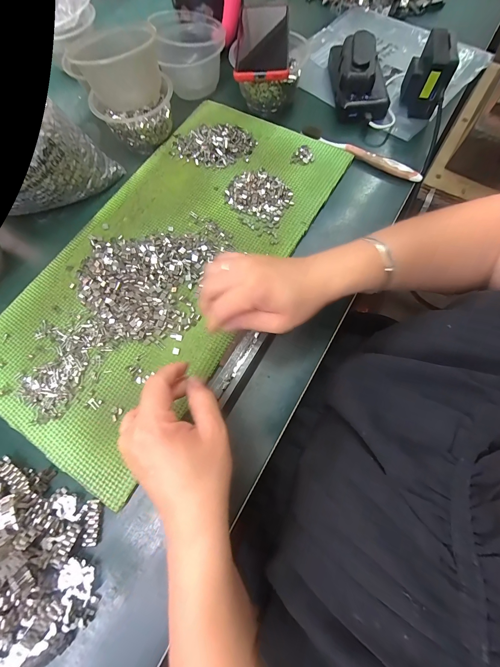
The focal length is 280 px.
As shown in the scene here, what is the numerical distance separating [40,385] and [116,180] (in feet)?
0.995

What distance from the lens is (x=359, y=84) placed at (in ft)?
1.348

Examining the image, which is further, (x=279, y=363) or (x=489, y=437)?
(x=279, y=363)

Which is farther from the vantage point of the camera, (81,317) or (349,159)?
(349,159)

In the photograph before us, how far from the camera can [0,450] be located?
0.292 metres

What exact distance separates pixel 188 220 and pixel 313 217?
0.550ft

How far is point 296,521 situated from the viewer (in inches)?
7.46

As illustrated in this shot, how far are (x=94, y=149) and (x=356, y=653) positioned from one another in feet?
1.775

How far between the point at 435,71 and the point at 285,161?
0.221 meters

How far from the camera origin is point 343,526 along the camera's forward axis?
6.46 inches

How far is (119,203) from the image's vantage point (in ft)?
1.279

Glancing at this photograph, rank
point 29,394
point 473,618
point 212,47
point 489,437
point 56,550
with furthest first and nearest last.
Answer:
1. point 212,47
2. point 29,394
3. point 56,550
4. point 489,437
5. point 473,618

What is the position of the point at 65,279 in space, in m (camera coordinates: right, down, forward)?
(-0.232, -0.068, 0.349)

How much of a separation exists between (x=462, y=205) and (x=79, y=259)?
43.9 centimetres

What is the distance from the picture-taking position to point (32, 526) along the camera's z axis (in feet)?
0.817

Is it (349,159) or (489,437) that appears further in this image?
(349,159)

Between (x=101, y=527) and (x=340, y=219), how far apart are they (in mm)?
442

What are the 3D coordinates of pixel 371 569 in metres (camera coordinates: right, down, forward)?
(0.064, 0.124, 0.146)

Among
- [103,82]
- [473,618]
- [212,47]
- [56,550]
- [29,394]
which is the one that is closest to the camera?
[473,618]

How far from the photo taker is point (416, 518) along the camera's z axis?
0.144 metres

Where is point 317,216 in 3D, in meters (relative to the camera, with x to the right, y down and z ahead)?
(0.091, -0.158, 0.372)

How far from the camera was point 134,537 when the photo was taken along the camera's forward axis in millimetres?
259

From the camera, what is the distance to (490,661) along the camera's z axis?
0.110 metres
